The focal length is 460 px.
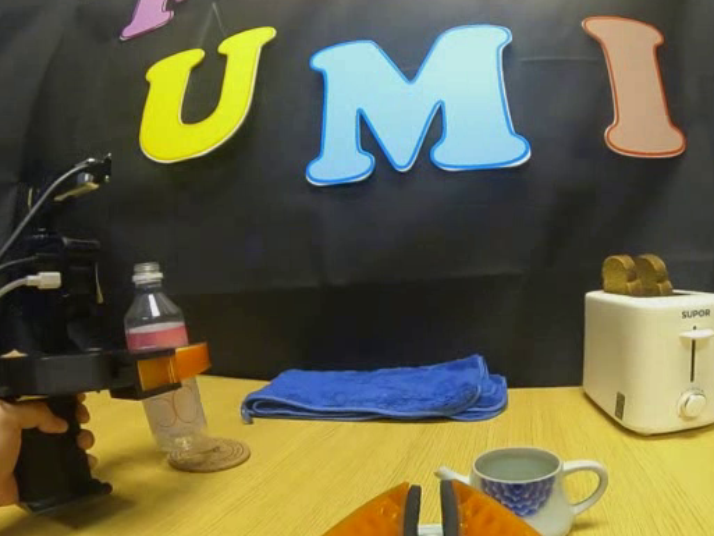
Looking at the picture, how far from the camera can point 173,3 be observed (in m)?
0.851

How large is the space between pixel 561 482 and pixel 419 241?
48.3cm

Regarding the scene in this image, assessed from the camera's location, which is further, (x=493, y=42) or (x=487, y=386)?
(x=493, y=42)

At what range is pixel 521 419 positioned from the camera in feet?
1.632

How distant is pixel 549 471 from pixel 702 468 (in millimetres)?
187

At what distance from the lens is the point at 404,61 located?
68.2 cm

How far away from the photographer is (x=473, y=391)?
536 millimetres

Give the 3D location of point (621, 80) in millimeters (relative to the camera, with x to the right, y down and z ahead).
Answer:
(421, -367, 584)

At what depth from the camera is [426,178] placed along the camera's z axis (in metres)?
0.663

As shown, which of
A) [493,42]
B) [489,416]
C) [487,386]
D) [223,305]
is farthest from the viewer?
[223,305]

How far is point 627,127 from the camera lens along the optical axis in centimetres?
58.3

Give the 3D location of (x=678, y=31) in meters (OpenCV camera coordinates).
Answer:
(0.559, -0.517, 0.549)

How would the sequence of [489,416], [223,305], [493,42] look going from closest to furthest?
[489,416]
[493,42]
[223,305]

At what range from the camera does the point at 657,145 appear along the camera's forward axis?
0.571 meters

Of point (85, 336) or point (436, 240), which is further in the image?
point (85, 336)

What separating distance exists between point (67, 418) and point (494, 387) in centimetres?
51.2

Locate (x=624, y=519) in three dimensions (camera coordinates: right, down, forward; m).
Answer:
(0.189, 0.210, 0.233)

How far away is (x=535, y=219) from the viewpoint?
620mm

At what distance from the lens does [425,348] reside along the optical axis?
26.70 inches

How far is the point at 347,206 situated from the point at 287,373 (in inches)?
12.45

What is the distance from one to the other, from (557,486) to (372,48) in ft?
2.521

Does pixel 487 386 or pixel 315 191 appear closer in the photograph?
pixel 487 386

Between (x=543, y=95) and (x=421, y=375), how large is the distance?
53.5 cm
